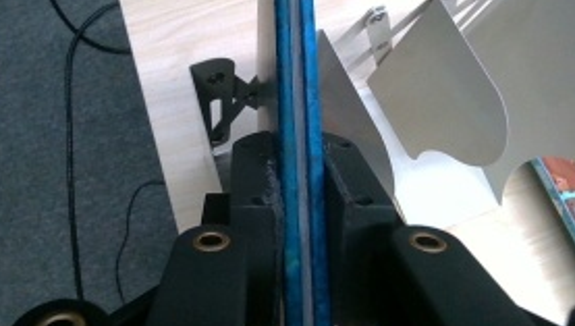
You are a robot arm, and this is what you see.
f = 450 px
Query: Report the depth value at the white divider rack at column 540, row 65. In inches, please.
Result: Around 12.2 inches.
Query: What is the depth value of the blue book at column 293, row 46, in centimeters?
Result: I'd estimate 9.3 centimeters.
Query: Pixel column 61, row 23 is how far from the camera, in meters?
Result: Close to 1.035 meters.
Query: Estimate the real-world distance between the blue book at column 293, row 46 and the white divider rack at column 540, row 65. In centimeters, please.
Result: Best guess: 27.6 centimeters.
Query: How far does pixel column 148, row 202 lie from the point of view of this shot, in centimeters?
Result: About 97.2 centimeters.
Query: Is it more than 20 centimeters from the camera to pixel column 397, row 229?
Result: Nope
